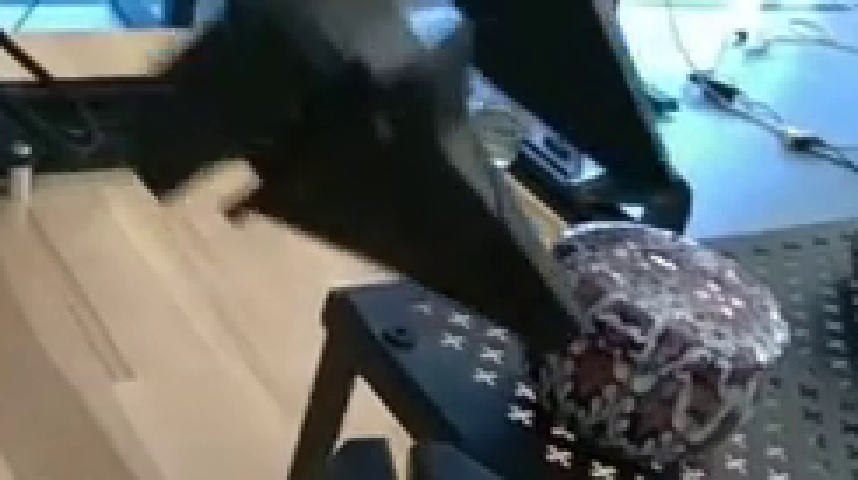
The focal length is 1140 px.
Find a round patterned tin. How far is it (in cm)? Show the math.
Pixel: (649, 387)
Opposite edges: (612, 455), (692, 241)
Span in the image = √((692 − 612)² + (455 − 241)²) = 228 px
Actual span ≈ 5.9 cm
Distance = focal length × actual span / span in the image = 1140 × 5.9 / 228 = 29.5 cm
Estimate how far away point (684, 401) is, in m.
0.270
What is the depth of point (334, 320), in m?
0.318
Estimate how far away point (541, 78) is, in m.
0.313
